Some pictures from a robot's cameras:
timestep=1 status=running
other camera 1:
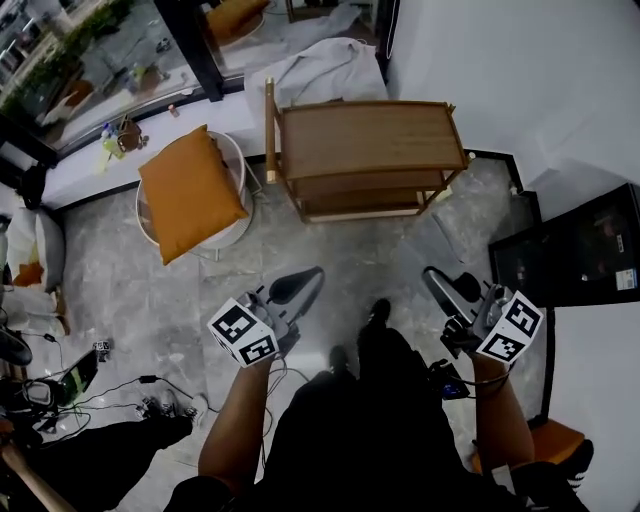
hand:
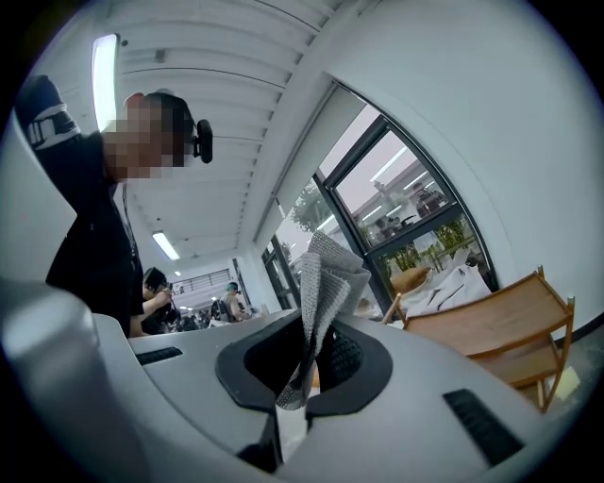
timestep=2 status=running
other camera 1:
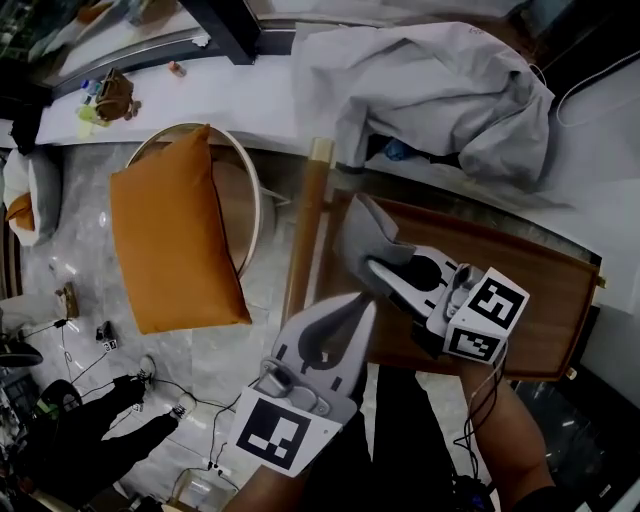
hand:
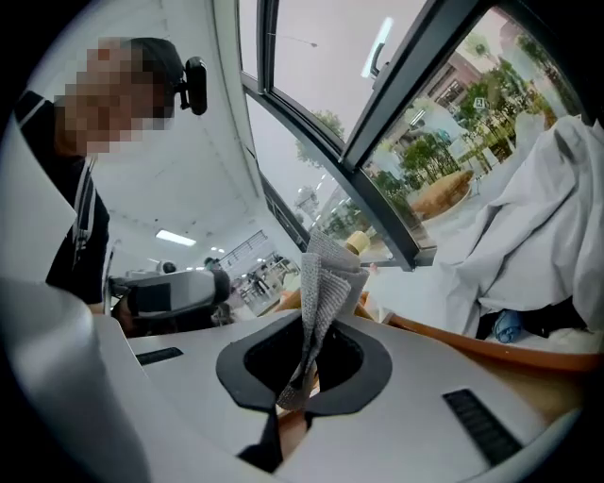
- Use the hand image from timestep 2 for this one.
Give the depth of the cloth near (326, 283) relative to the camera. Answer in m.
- About 0.09 m.
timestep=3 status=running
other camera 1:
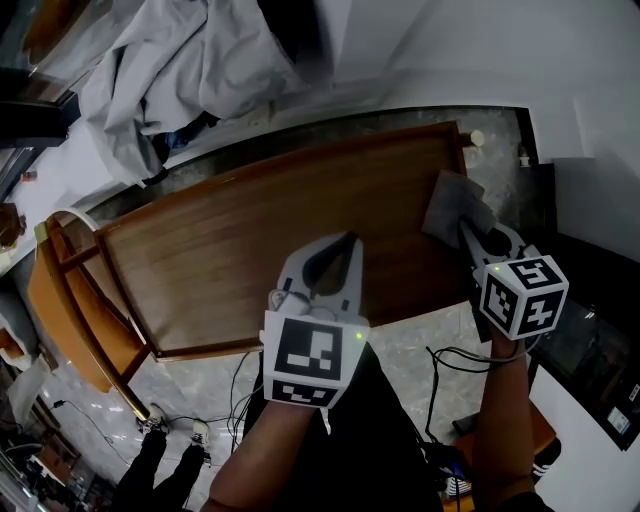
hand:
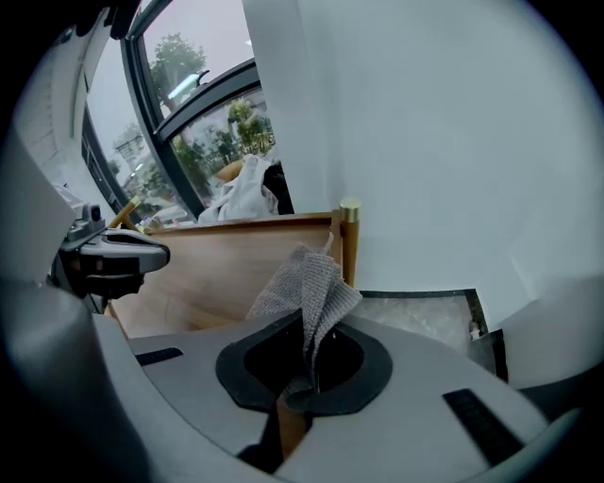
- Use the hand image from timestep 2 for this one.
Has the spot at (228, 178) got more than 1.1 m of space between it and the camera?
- yes
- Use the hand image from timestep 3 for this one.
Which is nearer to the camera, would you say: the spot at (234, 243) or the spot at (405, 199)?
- That would be the spot at (234, 243).
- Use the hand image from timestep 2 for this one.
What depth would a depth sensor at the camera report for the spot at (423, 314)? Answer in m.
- Its depth is about 0.41 m.
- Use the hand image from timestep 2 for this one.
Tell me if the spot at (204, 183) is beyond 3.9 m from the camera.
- no
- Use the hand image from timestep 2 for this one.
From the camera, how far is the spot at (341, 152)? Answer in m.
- The depth is 0.64 m.
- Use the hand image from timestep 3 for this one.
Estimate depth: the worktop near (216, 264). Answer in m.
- Maybe 0.19 m.
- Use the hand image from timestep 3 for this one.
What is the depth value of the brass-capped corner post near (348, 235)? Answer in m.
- The camera is 0.17 m from the brass-capped corner post near (348, 235).
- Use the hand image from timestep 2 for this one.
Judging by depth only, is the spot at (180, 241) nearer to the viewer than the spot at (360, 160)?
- no
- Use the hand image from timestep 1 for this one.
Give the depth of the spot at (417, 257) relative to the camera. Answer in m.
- I'd say 1.01 m.
